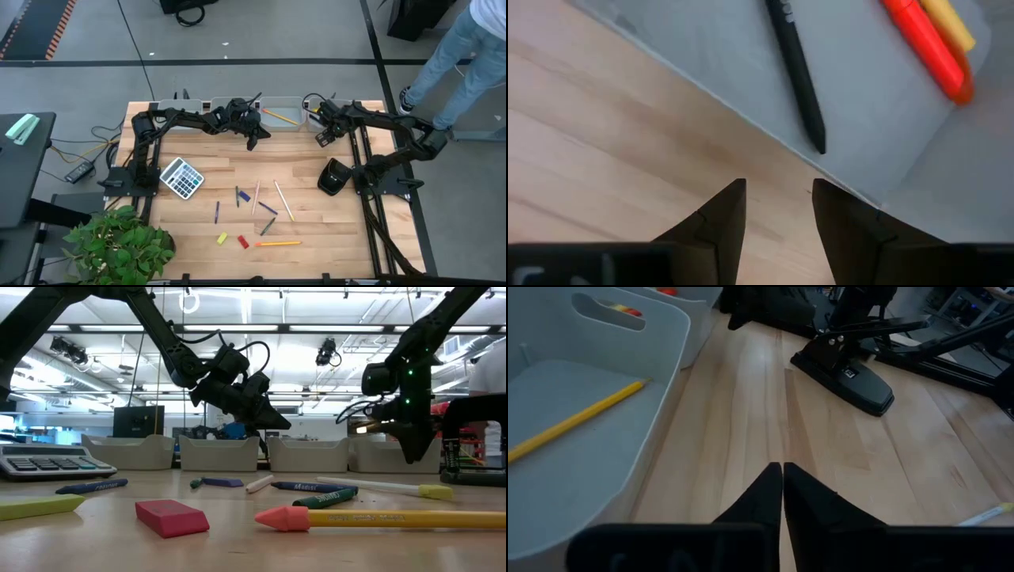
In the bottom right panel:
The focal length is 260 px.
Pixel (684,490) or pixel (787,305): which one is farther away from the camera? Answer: pixel (787,305)
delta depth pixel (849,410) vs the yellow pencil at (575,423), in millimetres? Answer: 146
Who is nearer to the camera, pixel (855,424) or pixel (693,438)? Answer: pixel (693,438)
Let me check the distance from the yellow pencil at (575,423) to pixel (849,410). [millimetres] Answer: 296
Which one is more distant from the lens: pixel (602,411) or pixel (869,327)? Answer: pixel (869,327)
